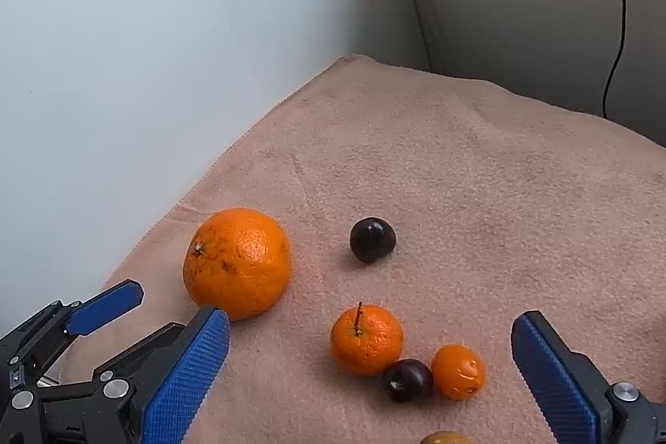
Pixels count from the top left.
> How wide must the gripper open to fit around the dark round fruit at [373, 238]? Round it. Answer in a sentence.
A gripper closing on the dark round fruit at [373, 238] needs an opening of about 3 centimetres.
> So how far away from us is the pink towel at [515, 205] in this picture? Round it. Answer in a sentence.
The distance between the lens and the pink towel at [515, 205] is 22 centimetres.
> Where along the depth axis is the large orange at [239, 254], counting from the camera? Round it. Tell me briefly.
The large orange at [239, 254] sits 20 centimetres from the camera.
